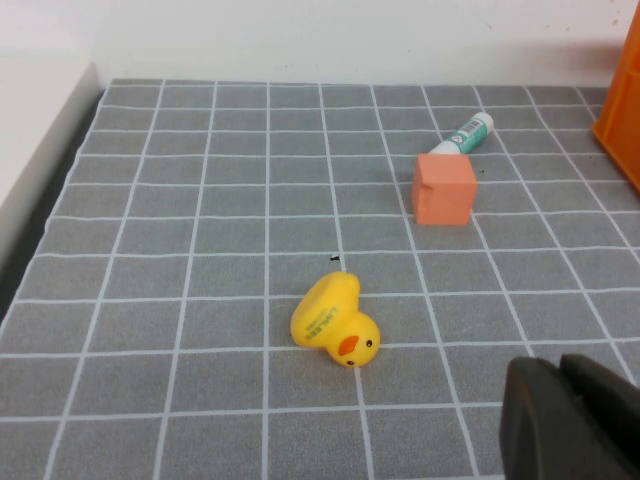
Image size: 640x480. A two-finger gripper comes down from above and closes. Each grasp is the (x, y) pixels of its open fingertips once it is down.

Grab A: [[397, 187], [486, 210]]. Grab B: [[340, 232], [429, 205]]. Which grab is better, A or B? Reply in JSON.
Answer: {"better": "A", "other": "finger_hits_object"}

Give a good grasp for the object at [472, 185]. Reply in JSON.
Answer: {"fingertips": [[398, 199], [480, 201]]}

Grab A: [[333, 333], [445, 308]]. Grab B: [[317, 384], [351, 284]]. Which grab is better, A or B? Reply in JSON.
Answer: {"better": "B", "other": "finger_hits_object"}

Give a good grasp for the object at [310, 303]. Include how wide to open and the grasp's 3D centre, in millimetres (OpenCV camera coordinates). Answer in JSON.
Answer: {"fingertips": [[271, 331], [396, 339]], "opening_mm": 69, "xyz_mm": [10, 48, 333]}

